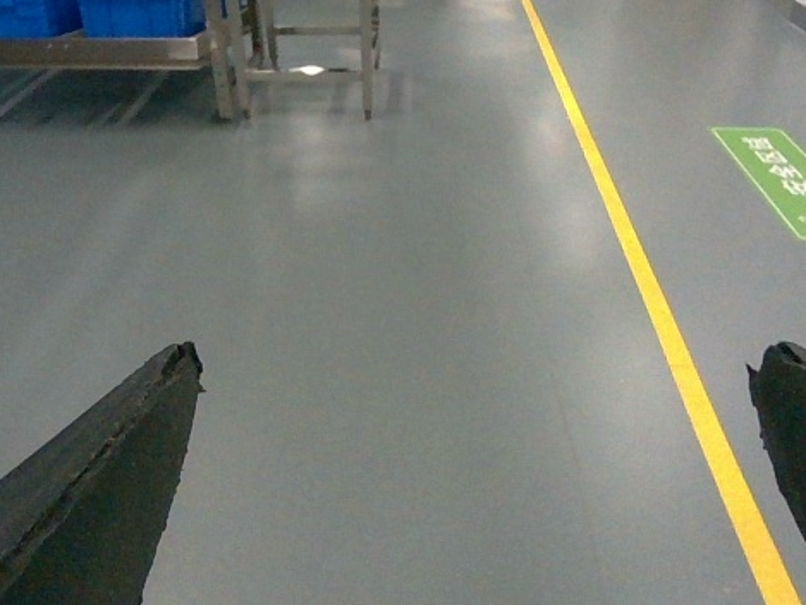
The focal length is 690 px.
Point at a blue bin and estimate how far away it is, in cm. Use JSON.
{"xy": [153, 4], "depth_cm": 227.5}
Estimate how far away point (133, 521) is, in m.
0.081
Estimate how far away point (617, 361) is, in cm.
151.2
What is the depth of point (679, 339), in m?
1.575
